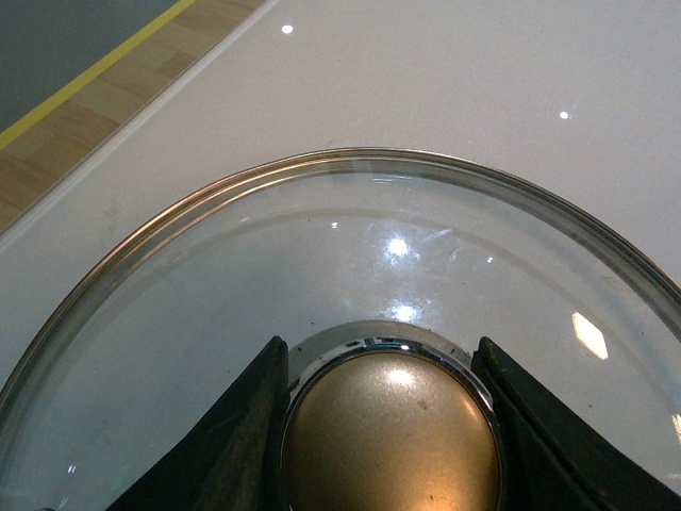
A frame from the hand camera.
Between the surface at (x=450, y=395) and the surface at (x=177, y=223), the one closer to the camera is the surface at (x=450, y=395).
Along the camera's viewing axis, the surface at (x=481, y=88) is 23cm out.
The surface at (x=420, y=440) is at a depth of 7cm.
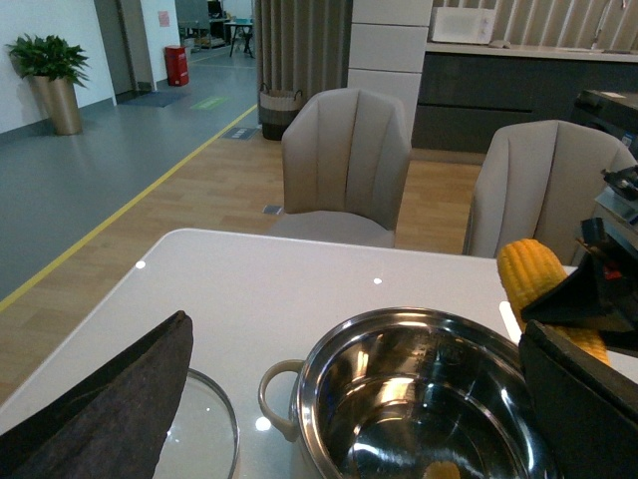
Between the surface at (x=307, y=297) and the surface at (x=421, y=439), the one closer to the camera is the surface at (x=421, y=439).
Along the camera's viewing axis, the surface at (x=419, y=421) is 43cm out.
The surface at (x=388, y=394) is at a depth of 43cm.
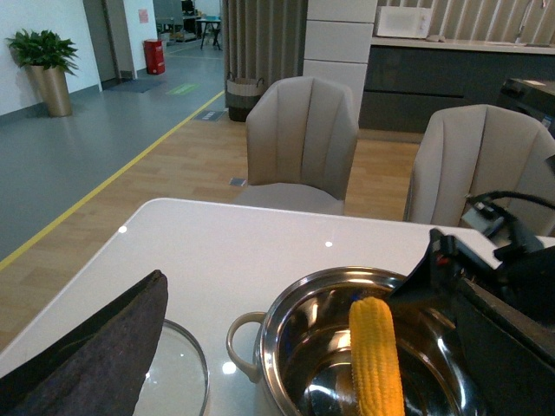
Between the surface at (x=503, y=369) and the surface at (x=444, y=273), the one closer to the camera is the surface at (x=503, y=369).
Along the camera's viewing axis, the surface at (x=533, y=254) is 25cm out.
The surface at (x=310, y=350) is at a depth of 41cm.
